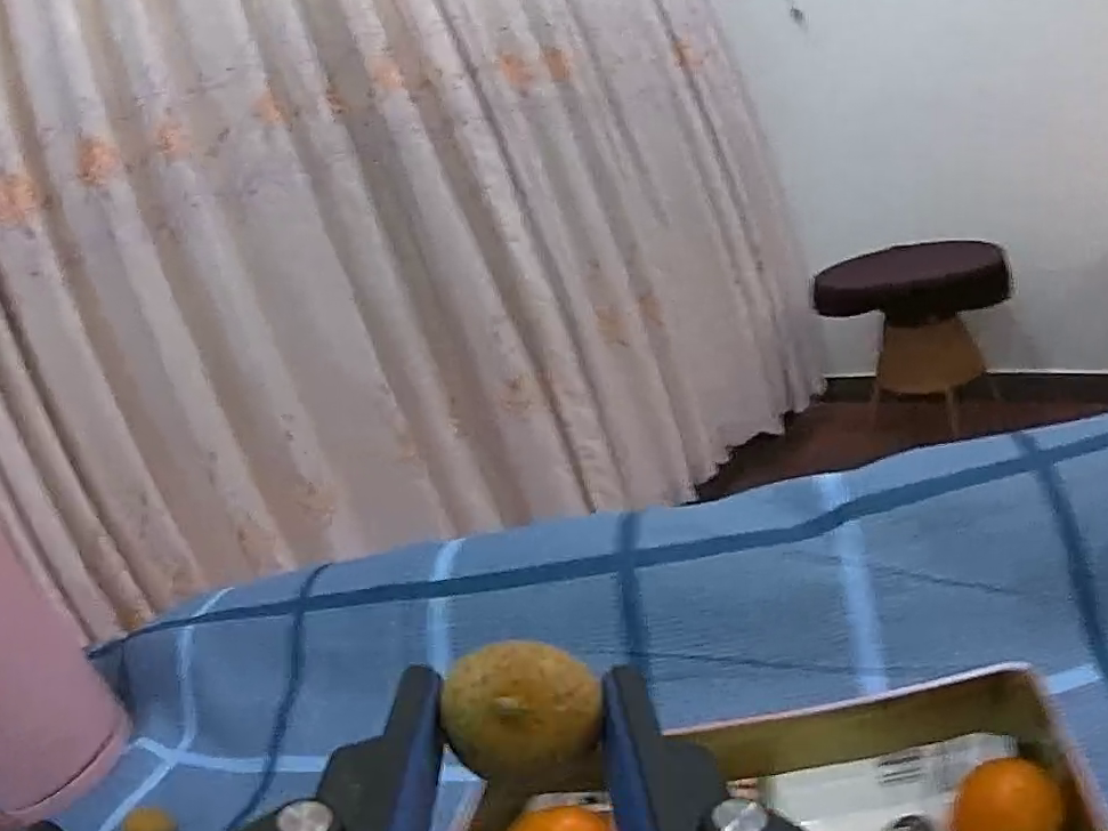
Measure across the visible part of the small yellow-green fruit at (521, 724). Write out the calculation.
Actual span ~ 2.4 cm
Opposite edges: (521, 642), (521, 782)
Span in the image = 782 - 642 = 140 px
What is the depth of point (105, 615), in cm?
94.8
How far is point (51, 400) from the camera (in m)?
0.917
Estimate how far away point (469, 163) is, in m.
1.365
